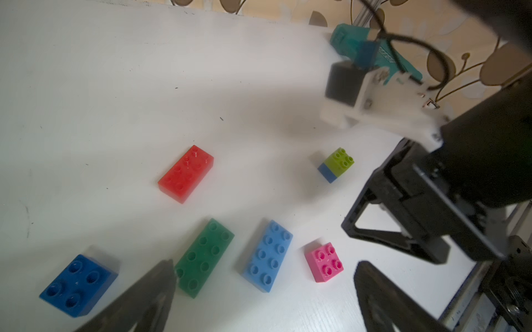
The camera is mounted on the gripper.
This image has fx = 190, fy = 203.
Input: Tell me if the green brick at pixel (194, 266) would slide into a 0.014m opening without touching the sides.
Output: No.
